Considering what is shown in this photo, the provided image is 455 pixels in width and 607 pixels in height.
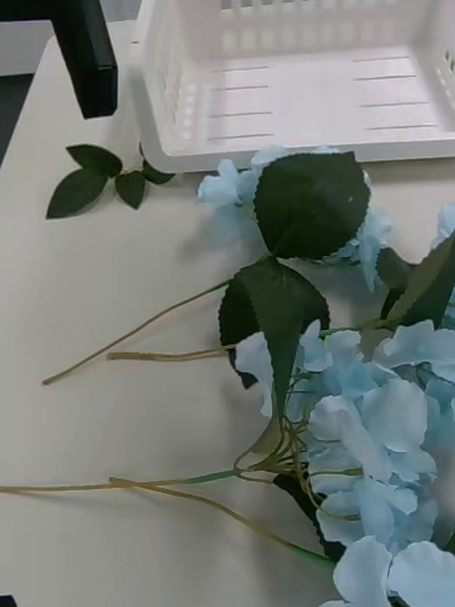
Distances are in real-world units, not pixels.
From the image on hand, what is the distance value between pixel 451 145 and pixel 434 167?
35 millimetres

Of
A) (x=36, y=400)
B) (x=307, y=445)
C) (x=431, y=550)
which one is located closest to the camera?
(x=431, y=550)

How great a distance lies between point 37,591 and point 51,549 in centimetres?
2.6

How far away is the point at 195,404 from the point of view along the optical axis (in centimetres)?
38.9

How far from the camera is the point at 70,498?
0.35 metres

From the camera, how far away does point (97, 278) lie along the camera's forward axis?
19.16 inches

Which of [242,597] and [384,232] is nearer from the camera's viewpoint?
[242,597]

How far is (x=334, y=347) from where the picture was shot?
0.31 m

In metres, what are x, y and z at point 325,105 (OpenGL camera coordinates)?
(0.116, 0.232, -0.633)

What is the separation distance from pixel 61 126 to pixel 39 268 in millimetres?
247

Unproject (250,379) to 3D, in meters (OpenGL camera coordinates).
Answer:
(0.017, -0.059, -0.397)

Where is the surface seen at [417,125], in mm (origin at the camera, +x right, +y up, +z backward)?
(212, 198, -595)

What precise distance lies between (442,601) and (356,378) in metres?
0.12

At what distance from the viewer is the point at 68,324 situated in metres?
0.45

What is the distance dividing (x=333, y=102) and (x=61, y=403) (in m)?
0.47

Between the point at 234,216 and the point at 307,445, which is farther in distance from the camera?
the point at 234,216

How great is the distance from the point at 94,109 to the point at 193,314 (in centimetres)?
29.8

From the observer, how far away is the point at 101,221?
0.54m

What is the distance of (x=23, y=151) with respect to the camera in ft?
2.09

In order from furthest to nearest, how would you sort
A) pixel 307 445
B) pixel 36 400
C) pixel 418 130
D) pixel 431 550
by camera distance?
pixel 418 130 > pixel 36 400 > pixel 307 445 > pixel 431 550

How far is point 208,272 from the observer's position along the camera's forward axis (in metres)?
0.48

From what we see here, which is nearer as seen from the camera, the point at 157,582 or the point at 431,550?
the point at 431,550

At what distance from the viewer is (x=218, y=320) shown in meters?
0.41
